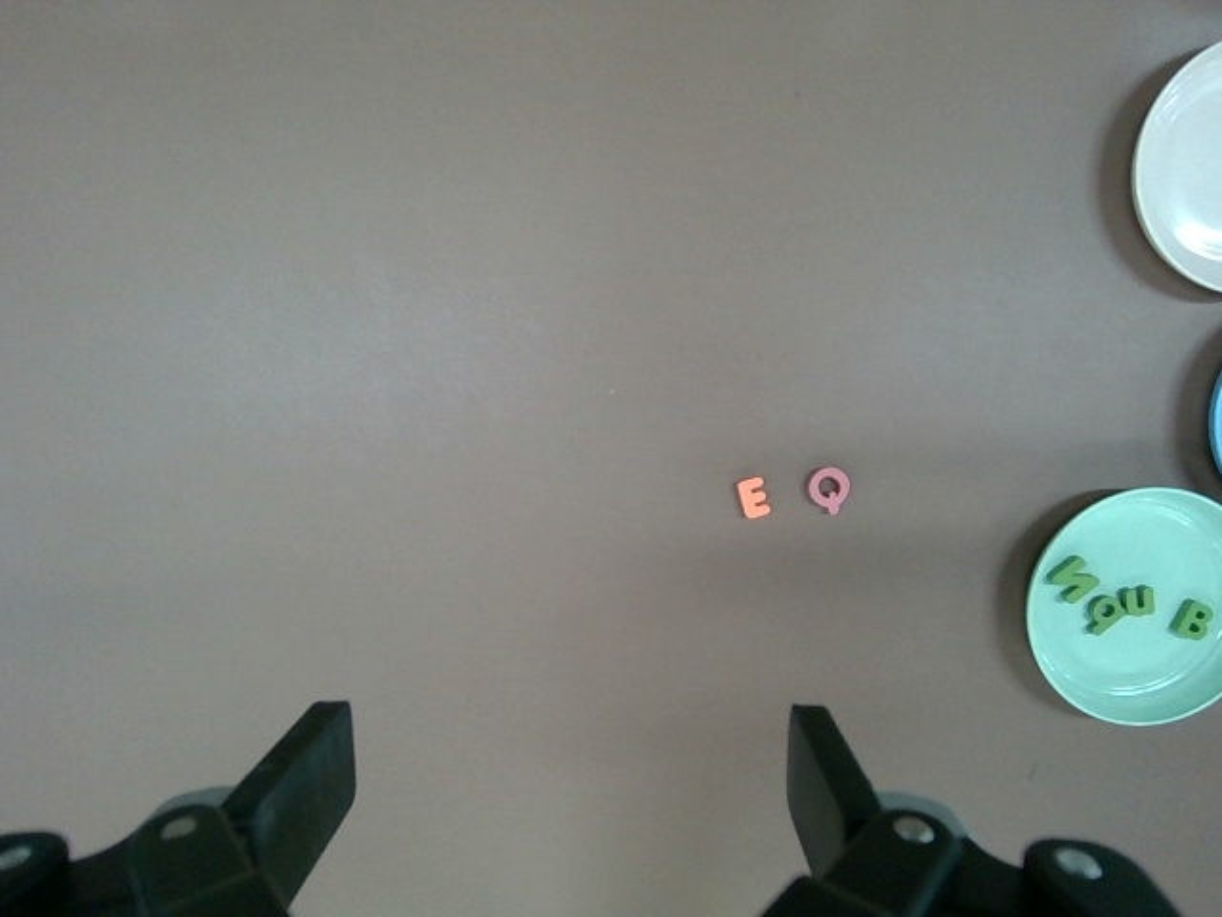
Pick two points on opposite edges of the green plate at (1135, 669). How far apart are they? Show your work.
Physical size ≈ 19.4 cm
Opposite edges: (1124, 493), (1124, 723)
Size in pixels = 723 − 493 = 230 px
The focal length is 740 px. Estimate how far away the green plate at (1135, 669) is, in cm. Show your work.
Depth = focal length × physical size ÷ size in pixels = 740 × 19.4 ÷ 230 = 62.4 cm
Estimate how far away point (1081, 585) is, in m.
0.616
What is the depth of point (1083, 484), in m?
0.616
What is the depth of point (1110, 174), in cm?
59.4
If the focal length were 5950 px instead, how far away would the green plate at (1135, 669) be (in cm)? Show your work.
Depth = focal length × physical size ÷ size in pixels = 5950 × 19.4 ÷ 230 = 501.9 cm
